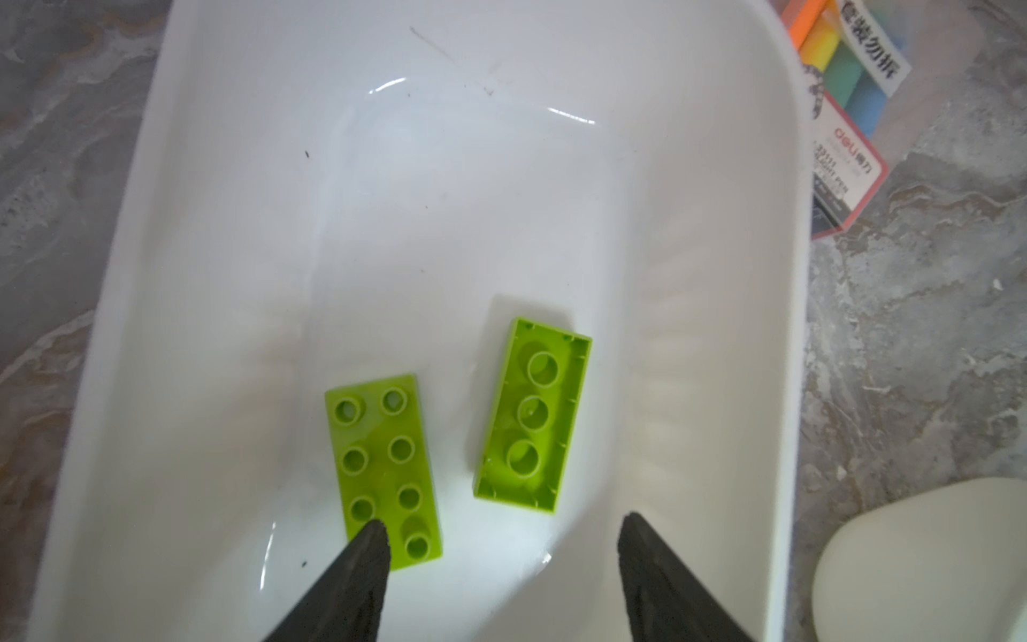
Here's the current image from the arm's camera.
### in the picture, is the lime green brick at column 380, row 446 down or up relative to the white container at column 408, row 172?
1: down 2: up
1

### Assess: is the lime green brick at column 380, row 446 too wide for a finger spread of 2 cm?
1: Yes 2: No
1

